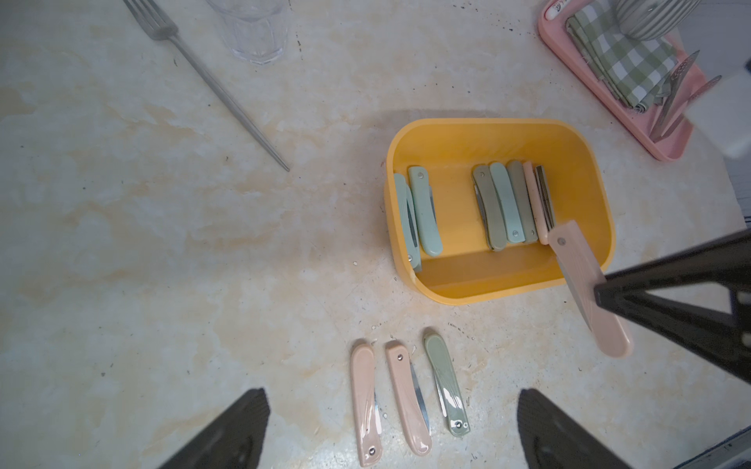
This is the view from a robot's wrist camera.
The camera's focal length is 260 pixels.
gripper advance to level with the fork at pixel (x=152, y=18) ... 26.4 cm.
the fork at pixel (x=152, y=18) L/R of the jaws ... Left.
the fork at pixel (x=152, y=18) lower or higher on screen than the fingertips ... Higher.
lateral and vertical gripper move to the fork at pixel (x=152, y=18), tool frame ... Left 22.6 cm / up 15.6 cm.
